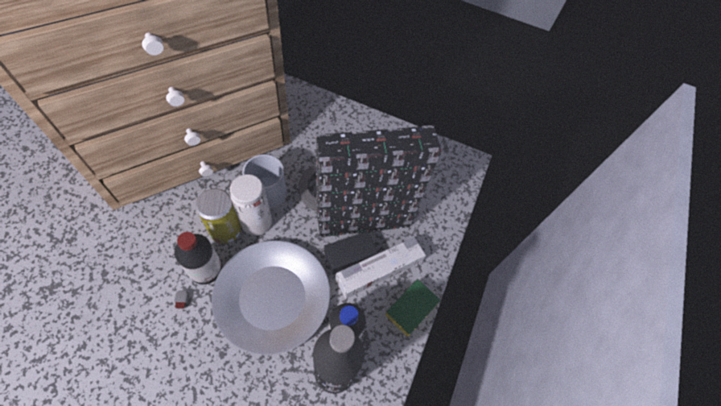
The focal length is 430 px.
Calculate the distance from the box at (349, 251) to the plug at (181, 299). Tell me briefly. Approximately 334 mm.
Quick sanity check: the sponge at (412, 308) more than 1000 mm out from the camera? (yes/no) no
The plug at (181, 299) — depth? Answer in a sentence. It's roughly 821 mm from the lens.
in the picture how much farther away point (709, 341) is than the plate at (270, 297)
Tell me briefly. About 692 mm further away.
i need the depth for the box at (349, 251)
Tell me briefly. Roughly 875 mm from the viewpoint.
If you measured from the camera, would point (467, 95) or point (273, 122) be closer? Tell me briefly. Should be point (273, 122).
